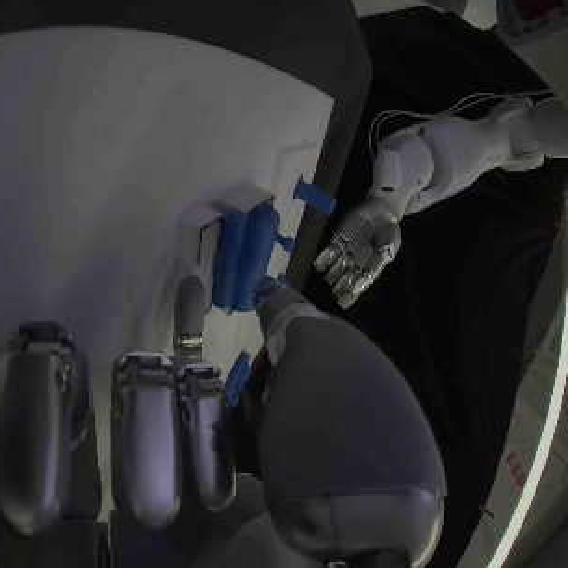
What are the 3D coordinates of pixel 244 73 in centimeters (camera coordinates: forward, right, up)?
(11.4, -1.6, 8.8)

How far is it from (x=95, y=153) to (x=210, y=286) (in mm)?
92

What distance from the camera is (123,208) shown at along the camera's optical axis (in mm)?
77

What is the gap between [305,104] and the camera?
0.21 meters

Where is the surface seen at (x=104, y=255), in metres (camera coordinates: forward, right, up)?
(0.075, -0.064, 0.011)

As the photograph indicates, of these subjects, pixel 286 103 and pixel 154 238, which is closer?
pixel 154 238

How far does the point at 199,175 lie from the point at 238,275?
56mm

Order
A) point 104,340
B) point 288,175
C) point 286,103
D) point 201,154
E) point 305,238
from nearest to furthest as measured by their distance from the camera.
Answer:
1. point 104,340
2. point 201,154
3. point 286,103
4. point 288,175
5. point 305,238

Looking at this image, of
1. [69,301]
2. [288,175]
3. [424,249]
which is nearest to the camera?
[69,301]

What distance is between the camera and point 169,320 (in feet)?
0.44

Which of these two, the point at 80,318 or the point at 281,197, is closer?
the point at 80,318

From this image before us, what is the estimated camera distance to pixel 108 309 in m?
0.08

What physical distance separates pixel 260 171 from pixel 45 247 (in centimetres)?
14.5

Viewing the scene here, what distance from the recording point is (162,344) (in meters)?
0.13

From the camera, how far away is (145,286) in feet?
0.34

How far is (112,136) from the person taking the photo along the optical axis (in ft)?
0.20

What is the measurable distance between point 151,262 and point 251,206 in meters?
0.06

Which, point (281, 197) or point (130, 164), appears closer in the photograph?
point (130, 164)

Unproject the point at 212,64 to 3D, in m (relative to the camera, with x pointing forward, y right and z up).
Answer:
(0.092, -0.027, 0.078)

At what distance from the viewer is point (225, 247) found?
13.3cm

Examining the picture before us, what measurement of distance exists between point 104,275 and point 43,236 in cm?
3.0

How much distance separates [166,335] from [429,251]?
93.6cm

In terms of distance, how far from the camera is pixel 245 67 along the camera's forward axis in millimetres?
113
